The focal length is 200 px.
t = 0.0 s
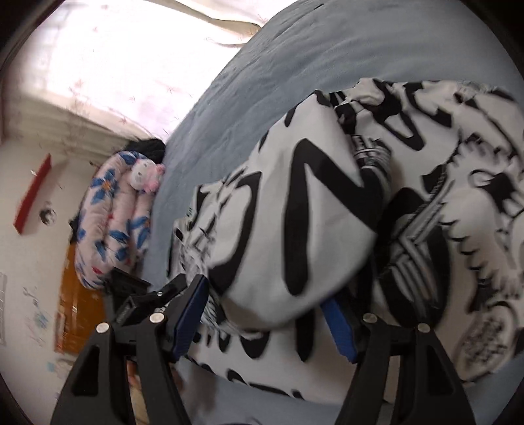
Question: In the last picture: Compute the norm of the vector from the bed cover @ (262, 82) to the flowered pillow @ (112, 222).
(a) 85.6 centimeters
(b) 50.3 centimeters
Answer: a

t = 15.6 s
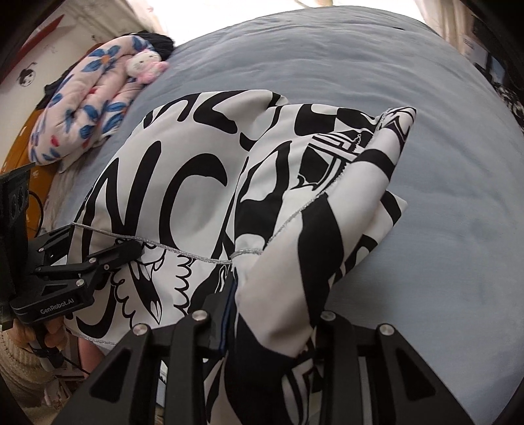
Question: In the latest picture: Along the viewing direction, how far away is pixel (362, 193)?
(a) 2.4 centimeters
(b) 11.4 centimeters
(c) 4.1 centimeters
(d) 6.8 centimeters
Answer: d

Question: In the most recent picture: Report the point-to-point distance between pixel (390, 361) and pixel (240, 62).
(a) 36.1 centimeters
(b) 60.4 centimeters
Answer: b

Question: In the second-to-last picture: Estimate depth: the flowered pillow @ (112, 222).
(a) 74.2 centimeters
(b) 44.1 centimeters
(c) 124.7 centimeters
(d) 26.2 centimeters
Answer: a

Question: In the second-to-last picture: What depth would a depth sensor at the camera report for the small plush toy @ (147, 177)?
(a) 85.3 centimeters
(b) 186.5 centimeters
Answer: a

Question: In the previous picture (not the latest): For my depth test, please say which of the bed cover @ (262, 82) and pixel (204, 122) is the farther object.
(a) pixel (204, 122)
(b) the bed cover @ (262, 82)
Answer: a

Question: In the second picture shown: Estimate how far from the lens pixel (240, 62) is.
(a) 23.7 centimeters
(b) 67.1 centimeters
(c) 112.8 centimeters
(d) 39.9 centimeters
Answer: d

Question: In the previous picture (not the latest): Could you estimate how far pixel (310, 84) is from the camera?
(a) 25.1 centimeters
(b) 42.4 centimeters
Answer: a

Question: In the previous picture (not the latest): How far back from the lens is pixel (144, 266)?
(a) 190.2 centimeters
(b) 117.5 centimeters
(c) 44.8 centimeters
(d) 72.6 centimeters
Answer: d

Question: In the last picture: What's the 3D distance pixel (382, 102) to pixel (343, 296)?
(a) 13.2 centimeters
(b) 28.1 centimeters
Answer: b

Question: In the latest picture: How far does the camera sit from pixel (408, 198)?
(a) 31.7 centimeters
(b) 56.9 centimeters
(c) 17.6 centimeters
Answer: c

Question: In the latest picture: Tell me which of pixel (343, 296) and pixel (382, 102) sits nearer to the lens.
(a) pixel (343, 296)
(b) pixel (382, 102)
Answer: a

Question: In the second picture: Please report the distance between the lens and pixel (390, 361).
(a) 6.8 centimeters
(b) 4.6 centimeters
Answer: b

